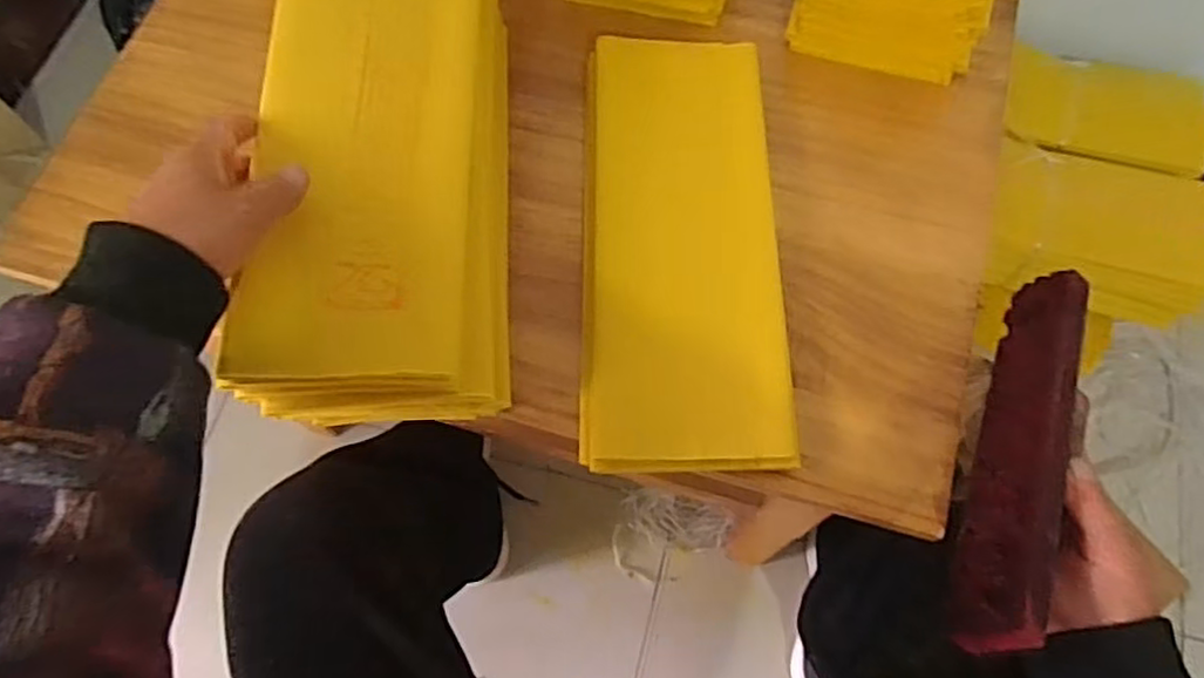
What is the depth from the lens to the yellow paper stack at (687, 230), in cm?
50.8
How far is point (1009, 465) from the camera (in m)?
0.42
